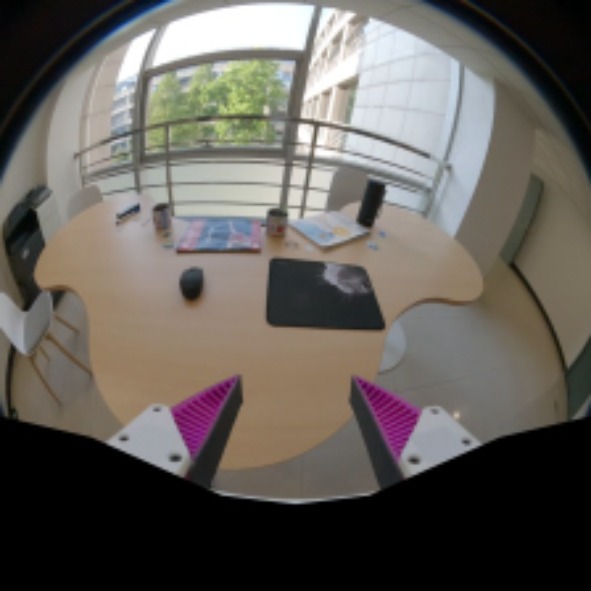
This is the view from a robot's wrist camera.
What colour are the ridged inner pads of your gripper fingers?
Magenta

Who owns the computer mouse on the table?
Can't tell from the photo

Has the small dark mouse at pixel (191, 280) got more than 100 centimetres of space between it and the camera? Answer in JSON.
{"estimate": false}

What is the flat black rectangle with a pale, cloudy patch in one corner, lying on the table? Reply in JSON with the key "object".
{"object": "mouse pad"}

